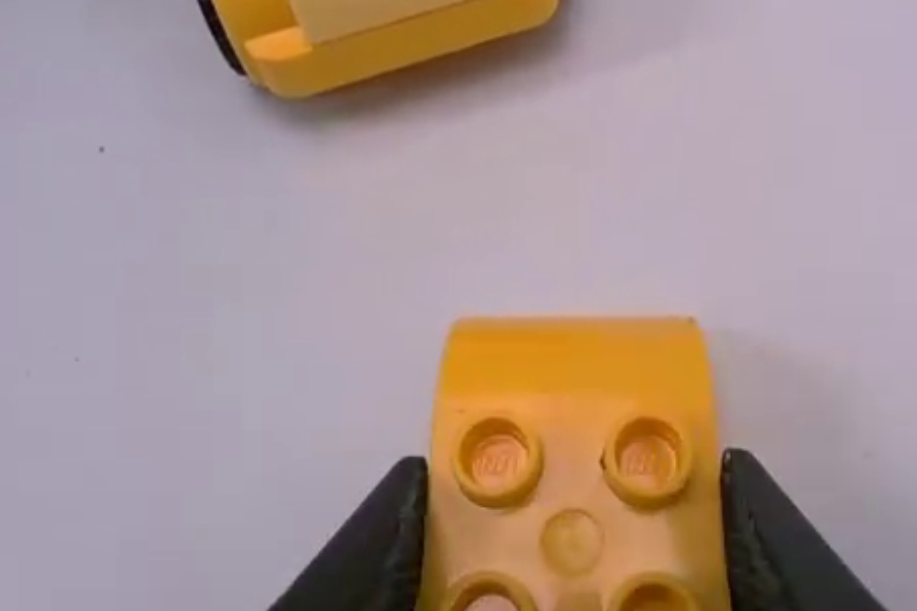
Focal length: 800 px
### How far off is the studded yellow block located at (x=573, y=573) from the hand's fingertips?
1.5 centimetres

